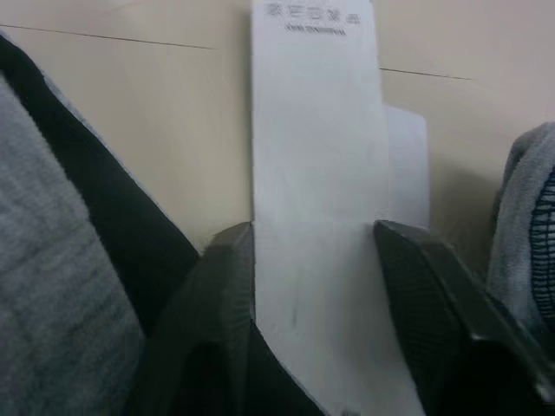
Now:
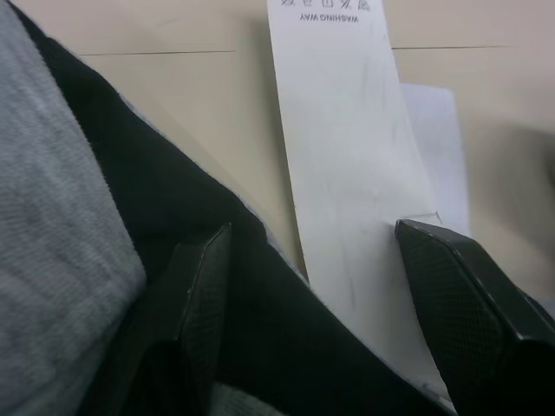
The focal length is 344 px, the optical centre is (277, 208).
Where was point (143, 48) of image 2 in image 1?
[76, 19]
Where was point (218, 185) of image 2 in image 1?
[128, 178]
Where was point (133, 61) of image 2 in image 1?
[63, 33]
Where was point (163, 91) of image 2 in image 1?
[89, 69]
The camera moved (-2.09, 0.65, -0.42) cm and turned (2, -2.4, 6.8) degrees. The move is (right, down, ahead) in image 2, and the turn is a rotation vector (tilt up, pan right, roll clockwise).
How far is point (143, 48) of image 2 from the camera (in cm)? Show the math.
Match in image 1: (76, 19)
Lens distortion: small
Corrected for the turn = (76, 19) rotated by (-2, 2.4, -6.8) degrees = (79, 62)
Shift in x = 79 - 143 = -64 px
Pixels from centre = 79 - 277 = -198 px
Depth = (focal length * move right - pixels from centre * move ahead) / shift = (344 * (-2.09) - (-198) * (-0.42)) / (-64) = (-718.96 - 83.16) / (-64) = -802.12 / (-64) = 12.5 cm
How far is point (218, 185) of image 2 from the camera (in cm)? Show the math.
Match in image 1: (128, 178)
Lens distortion: small
Corrected for the turn = (128, 178) rotated by (-2, 2.4, -6.8) degrees = (143, 207)
Shift in x = 143 - 218 = -75 px
Pixels from centre = 143 - 277 = -134 px
Depth = (focal length * move right - pixels from centre * move ahead) / shift = (344 * (-2.09) - (-134) * (-0.42)) / (-75) = (-718.96 - 56.28) / (-75) = -775.24 / (-75) = 10.3 cm
